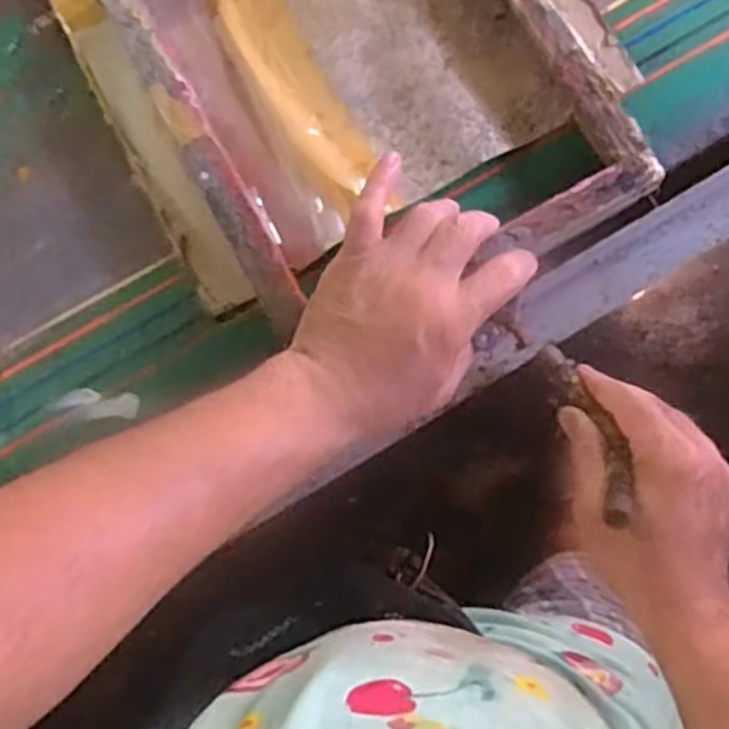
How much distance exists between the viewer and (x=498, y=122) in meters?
0.542

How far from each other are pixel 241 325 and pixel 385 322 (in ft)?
0.516

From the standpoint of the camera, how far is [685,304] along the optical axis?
140.2cm

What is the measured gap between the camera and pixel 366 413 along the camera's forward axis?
44.5 cm

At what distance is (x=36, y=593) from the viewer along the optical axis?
1.111 ft

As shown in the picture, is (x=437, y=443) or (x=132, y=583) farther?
(x=437, y=443)

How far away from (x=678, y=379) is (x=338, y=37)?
106.1 centimetres

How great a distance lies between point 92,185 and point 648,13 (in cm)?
41.7

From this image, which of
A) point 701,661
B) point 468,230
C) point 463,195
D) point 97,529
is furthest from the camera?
point 463,195

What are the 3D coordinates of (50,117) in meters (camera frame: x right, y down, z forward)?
(-0.224, -0.179, 0.592)

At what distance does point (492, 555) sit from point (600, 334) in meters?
0.445

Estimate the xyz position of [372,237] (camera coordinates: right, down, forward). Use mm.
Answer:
(5, -74, 461)

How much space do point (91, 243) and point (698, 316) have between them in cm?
114.6

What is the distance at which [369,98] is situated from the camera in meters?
0.559

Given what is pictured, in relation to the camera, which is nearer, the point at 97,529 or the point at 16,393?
the point at 97,529

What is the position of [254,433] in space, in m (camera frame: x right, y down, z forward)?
(-0.053, 0.033, 0.413)

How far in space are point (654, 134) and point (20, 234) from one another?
1.481ft

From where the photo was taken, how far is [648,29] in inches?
21.55

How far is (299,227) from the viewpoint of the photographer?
54.8 cm

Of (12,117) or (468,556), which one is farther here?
(468,556)

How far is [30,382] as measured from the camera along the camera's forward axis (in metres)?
0.574

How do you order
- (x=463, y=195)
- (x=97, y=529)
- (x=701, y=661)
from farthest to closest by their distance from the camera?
(x=463, y=195) → (x=701, y=661) → (x=97, y=529)

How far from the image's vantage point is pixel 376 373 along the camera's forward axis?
440mm
